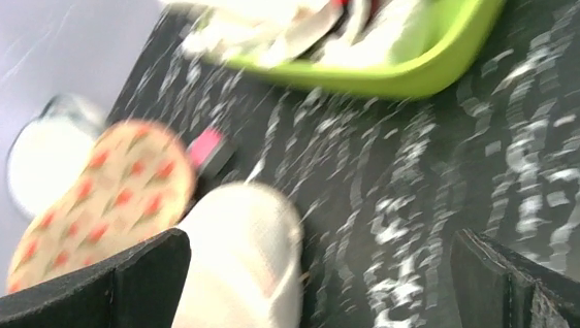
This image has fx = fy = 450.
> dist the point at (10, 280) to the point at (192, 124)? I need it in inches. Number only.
12.6
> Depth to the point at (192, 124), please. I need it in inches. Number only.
25.1
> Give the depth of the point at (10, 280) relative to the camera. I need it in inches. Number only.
25.1
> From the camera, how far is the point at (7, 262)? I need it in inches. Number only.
29.9
